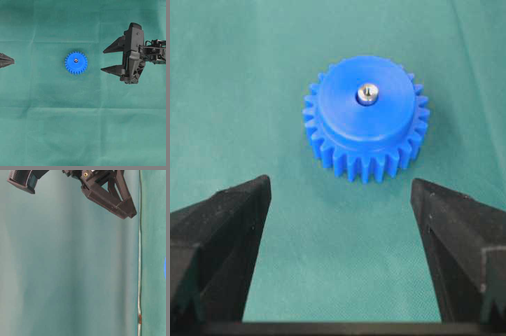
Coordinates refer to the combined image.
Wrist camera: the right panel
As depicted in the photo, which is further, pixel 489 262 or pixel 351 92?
pixel 351 92

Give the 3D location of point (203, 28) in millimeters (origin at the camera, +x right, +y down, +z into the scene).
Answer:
(-102, -106, 348)

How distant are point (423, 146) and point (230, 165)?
0.427 ft

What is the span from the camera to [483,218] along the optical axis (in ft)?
0.368

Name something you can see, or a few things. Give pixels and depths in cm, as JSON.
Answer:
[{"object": "shaft", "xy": [367, 93], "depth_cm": 26.9}]

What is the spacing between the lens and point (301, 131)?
31.3 cm

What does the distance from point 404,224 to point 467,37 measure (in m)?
0.154

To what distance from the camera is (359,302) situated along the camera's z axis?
0.269m

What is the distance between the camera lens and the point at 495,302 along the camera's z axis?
95mm

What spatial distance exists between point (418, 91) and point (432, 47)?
6.7cm

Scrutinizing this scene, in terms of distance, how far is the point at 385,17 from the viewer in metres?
0.348

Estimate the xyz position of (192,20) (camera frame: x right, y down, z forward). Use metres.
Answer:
(-0.112, -0.113, 0.351)

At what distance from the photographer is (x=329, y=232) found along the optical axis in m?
0.286

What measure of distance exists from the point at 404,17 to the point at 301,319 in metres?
0.231

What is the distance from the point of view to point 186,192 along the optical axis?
298 millimetres

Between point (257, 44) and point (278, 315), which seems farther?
point (257, 44)

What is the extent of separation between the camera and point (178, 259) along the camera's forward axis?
8.8 cm

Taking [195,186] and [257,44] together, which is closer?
[195,186]
